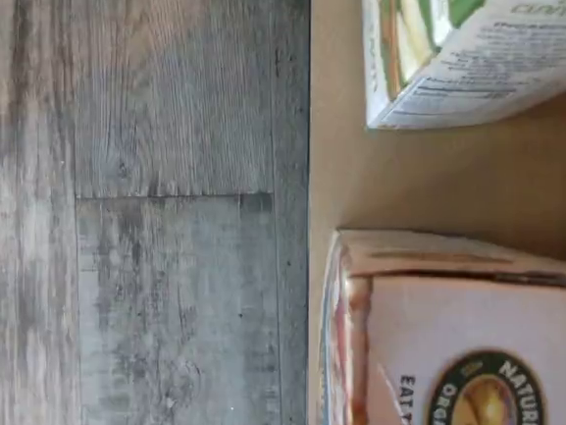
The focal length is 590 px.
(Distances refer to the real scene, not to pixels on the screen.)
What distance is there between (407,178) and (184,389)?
0.206 metres

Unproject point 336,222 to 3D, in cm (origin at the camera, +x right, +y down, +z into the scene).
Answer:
(2.8, 0.5, 30.7)

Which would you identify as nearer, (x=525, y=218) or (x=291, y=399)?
(x=525, y=218)

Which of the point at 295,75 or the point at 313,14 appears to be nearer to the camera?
the point at 313,14

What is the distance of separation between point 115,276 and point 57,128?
10.6cm

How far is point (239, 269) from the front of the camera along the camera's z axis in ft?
1.278

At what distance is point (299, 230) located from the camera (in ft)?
1.271

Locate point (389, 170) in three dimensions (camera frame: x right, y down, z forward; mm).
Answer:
(55, -22, 305)

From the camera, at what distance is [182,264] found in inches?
15.43

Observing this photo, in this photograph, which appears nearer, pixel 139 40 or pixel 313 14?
pixel 313 14

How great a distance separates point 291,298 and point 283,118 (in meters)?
0.119

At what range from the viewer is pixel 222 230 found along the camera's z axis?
39.1cm

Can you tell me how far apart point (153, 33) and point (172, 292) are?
17.1 cm

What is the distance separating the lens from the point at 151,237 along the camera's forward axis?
39.3cm

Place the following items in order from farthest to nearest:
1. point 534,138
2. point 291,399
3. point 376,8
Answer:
point 291,399
point 534,138
point 376,8

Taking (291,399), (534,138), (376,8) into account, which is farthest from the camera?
(291,399)

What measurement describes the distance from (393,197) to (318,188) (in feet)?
0.129

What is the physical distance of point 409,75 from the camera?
19.0 centimetres

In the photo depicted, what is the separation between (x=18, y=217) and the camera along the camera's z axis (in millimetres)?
400

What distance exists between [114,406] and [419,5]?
0.332 m

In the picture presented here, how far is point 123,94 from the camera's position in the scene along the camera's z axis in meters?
0.396

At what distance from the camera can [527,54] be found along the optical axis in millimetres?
153

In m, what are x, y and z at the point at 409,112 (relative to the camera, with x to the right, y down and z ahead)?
(0.052, -0.041, 0.243)
